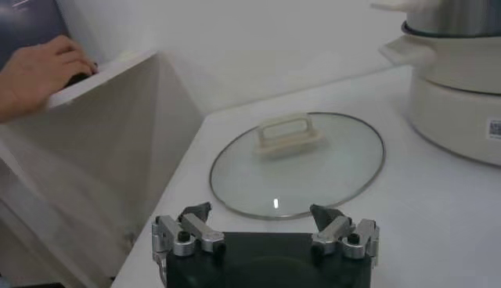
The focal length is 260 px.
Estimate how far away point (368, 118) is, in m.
0.452
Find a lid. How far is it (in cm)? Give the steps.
Pixel: (303, 161)
Edges: (212, 190), (381, 139)
Size in the image = √((381 - 212)² + (190 - 139)²) = 177 px
Physical size ≈ 26.8 cm
Depth = focal length × physical size / size in the image = 260 × 26.8 / 177 = 39.4 cm
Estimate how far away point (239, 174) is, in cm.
41.2
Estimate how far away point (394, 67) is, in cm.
59.8
